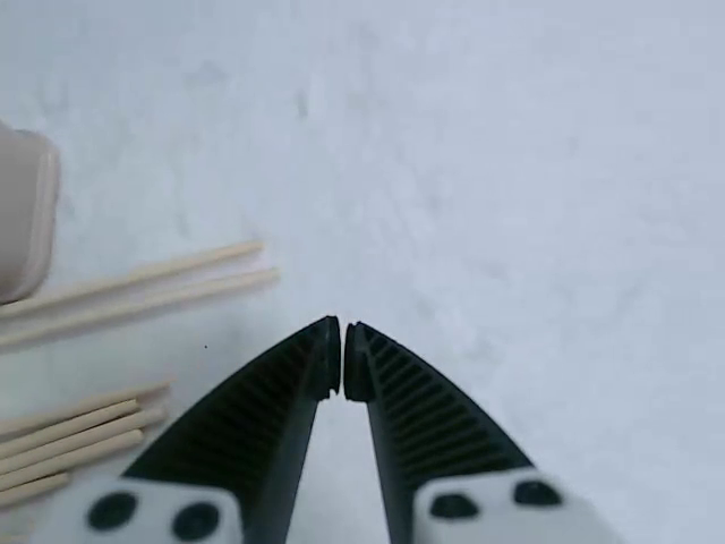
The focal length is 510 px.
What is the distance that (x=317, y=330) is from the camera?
0.434ft

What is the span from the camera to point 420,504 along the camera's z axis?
0.076 metres

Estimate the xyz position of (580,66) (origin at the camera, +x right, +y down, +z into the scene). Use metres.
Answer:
(0.091, -0.080, 0.209)

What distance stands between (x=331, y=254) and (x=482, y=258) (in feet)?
0.191

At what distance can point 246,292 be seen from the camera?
19.9 cm

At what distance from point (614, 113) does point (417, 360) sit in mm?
148

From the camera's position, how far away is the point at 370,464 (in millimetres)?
186

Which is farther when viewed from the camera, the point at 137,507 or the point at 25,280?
the point at 25,280

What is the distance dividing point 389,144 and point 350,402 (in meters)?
0.102

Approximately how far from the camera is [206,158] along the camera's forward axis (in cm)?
21.0

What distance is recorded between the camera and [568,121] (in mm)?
205

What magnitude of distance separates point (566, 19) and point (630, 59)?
0.099 feet

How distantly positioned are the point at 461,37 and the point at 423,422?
173mm

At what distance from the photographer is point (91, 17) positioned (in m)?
0.224

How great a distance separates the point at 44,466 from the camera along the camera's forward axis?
0.191 m

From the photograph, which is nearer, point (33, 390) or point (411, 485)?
point (411, 485)

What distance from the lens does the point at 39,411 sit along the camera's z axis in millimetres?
195

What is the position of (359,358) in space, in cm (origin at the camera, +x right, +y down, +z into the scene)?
(0.1, 2.3, 12.4)

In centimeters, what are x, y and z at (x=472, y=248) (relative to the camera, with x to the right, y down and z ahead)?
(4.5, -0.6, 19.8)

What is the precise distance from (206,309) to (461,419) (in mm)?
128

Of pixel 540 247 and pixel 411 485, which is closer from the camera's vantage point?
pixel 411 485
